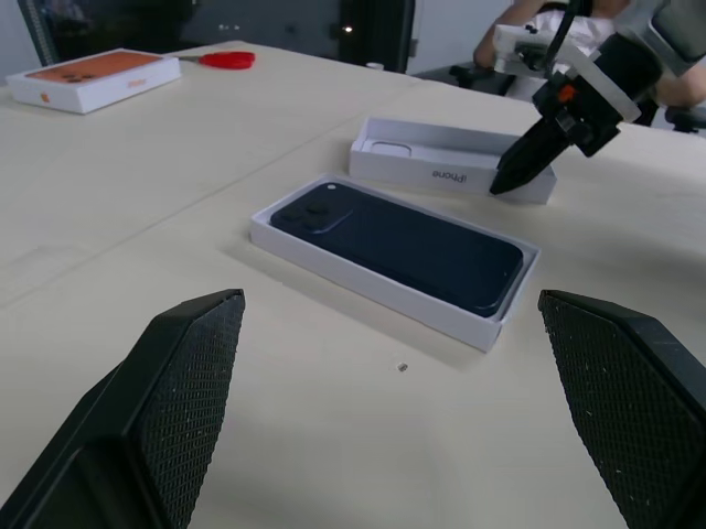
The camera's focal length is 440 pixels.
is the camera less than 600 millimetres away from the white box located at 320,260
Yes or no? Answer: yes
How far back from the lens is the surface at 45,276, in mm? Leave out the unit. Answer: 262
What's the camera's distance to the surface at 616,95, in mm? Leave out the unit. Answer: 299
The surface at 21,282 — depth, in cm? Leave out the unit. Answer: 25.5
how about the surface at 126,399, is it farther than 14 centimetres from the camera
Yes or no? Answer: no
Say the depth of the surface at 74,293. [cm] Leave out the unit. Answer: 25.1
